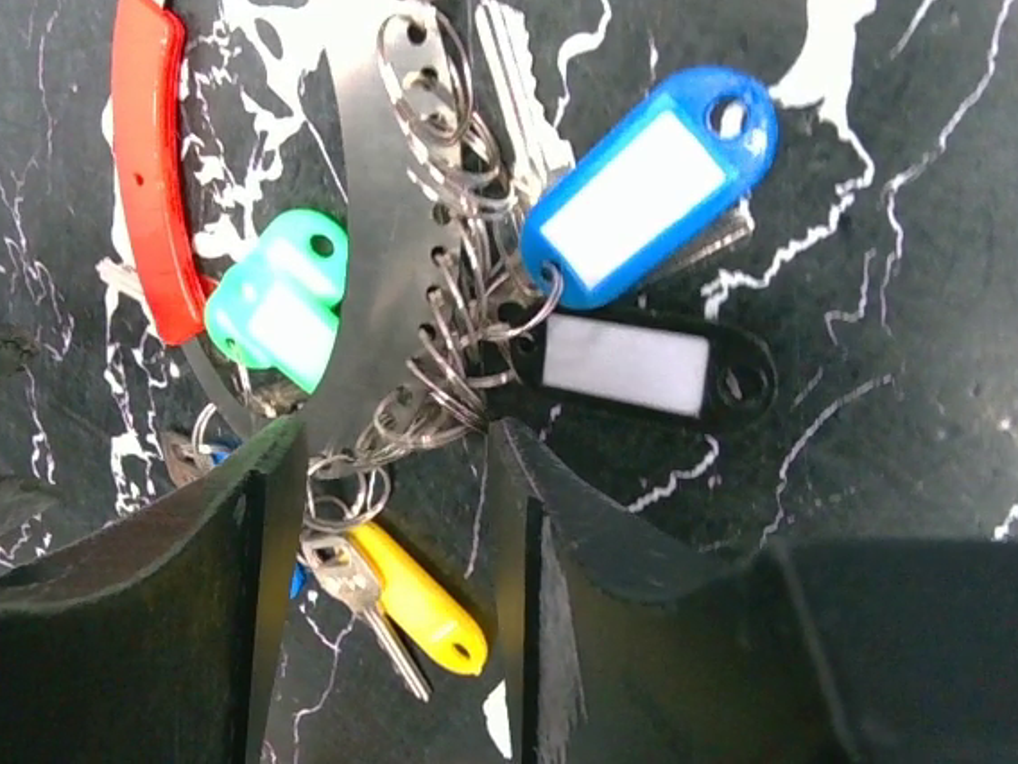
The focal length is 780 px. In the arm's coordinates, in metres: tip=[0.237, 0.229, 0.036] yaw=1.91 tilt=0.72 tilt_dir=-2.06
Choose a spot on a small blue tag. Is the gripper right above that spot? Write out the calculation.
Small blue tag: pixel (681, 158)
Going straight down, the gripper lands at: (433, 402)
Gap right in the picture ≈ 0.044 m
Gap up in the picture ≈ 0.053 m
Picture right, in the arm's axes = (cos(yaw), sin(yaw)) = (cos(1.91), sin(1.91)) = (-0.333, 0.943)
Picture up, in the arm's axes = (-sin(yaw), cos(yaw)) = (-0.943, -0.333)
Move = gap right × picture right + gap up × picture up = 0.044 × (-0.333, 0.943) + 0.053 × (-0.943, -0.333) = (-0.065, 0.024) m
New position = tip + move = (0.237, 0.229) + (-0.065, 0.024) = (0.172, 0.253) m
Distance to move = √((-0.065)² + 0.024²) = 0.069 m
Lined up (within 0.02 m)? 0.069 ≥ 0.02, so no
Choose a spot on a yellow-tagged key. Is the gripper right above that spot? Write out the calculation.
Yellow-tagged key: pixel (418, 603)
Going straight down, the gripper lands at: (433, 402)
Gap right in the picture ≈ -0.006 m
Gap up in the picture ≈ -0.057 m
Picture right, in the arm's axes = (cos(yaw), sin(yaw)) = (cos(1.91), sin(1.91)) = (-0.333, 0.943)
Picture up, in the arm's axes = (-sin(yaw), cos(yaw)) = (-0.943, -0.333)
Move = gap right × picture right + gap up × picture up = -0.006 × (-0.333, 0.943) + (-0.057) × (-0.943, -0.333) = (0.056, 0.013) m
New position = tip + move = (0.237, 0.229) + (0.056, 0.013) = (0.293, 0.242) m
Distance to move = √(0.056² + 0.013²) = 0.057 m
Lined up (within 0.02 m)? 0.057 ≥ 0.02, so no
